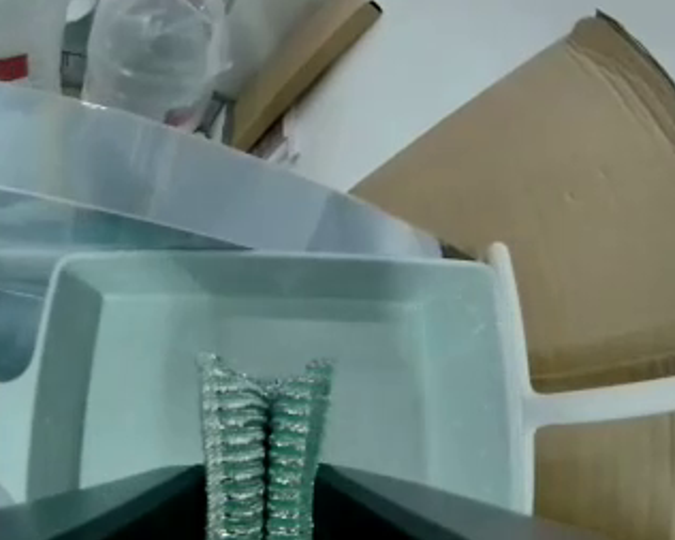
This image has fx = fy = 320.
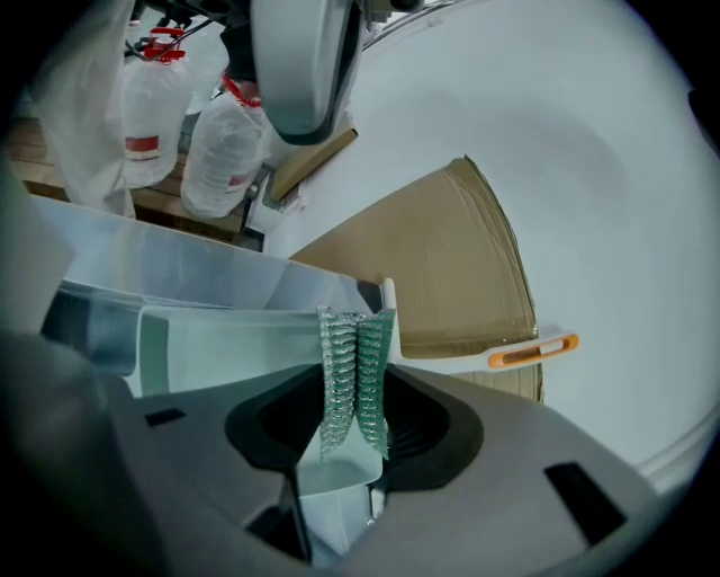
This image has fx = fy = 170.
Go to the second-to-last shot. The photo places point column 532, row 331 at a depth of 24.3 cm.
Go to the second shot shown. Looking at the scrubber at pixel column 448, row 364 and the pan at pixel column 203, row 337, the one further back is the scrubber.
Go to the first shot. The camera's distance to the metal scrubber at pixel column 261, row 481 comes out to 8.6 cm.
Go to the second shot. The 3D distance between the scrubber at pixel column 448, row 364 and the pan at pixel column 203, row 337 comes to 25.3 cm.
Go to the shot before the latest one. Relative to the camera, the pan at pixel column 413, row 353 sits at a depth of 15.8 cm.
